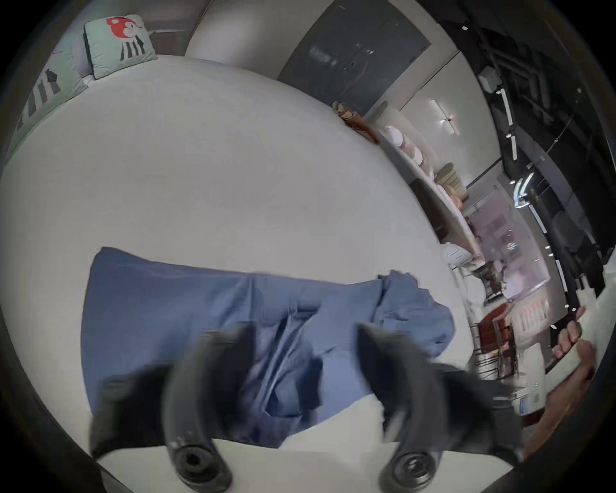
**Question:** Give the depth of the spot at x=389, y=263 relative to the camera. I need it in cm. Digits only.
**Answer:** 31.3

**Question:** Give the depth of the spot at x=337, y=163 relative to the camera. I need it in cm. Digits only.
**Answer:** 42.3

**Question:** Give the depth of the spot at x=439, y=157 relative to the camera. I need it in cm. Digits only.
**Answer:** 309.6

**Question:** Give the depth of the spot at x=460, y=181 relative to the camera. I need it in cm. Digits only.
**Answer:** 366.2

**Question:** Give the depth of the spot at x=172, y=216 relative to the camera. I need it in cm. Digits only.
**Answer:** 14.7

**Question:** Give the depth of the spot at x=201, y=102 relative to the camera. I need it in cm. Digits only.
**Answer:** 27.6

